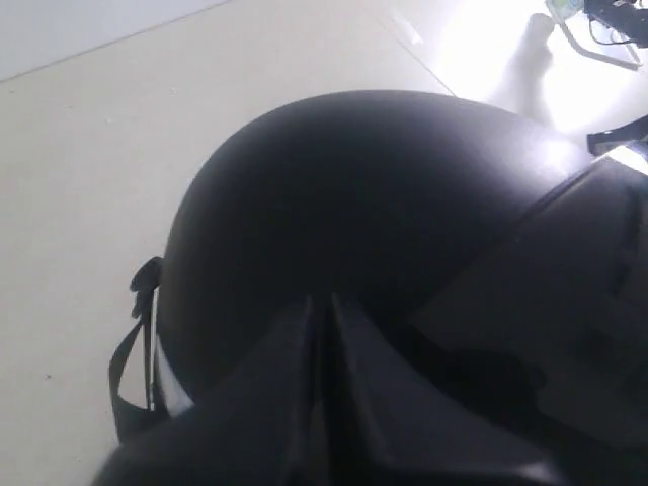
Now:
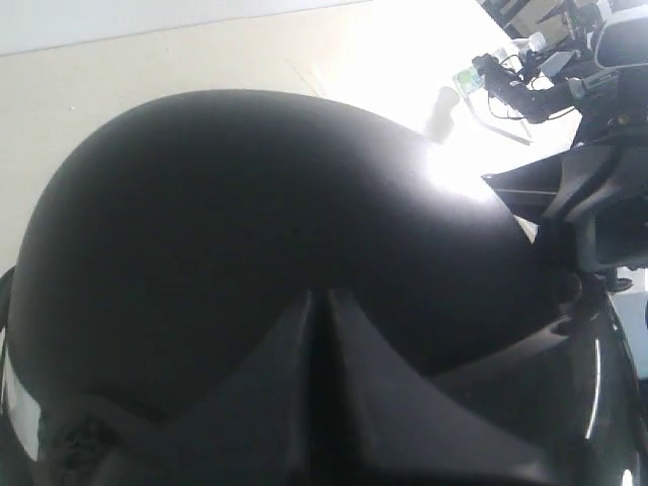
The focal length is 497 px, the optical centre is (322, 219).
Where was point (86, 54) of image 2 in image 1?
[186, 54]
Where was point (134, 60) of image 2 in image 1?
[228, 53]
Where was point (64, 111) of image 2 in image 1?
[174, 113]
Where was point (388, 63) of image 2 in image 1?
out of view
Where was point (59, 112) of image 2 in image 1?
[170, 114]
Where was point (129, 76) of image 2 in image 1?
[225, 70]
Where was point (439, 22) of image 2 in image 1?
out of view
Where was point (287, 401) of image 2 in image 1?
on the gripper
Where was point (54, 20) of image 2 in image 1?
[155, 25]
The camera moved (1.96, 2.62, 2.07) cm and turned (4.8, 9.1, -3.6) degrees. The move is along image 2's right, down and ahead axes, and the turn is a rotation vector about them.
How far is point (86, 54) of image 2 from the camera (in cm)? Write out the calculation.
Match in image 1: (186, 54)
Lens distortion: small
Corrected for the turn = (186, 54) rotated by (-4.8, -9.1, 3.6) degrees = (111, 80)
Parallax in y = 80 - 54 = 26 px
Pixels from centre = 80 - 219 = -139 px
Depth = (focal length · move down - pixels from centre · move ahead) / parallax = (497 · 2.62 - (-139) · 2.07) / 26 = (1302.14 - (-287.73)) / 26 = 1589.87 / 26 = 61.1 cm
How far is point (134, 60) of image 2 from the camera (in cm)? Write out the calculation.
Match in image 1: (228, 53)
Lens distortion: small
Corrected for the turn = (228, 53) rotated by (-4.8, -9.1, 3.6) degrees = (156, 84)
Parallax in y = 84 - 60 = 24 px
Pixels from centre = 84 - 219 = -135 px
Depth = (focal length · move down - pixels from centre · move ahead) / parallax = (497 · 2.62 - (-135) · 2.07) / 24 = (1302.14 - (-279.45)) / 24 = 1581.59 / 24 = 65.9 cm
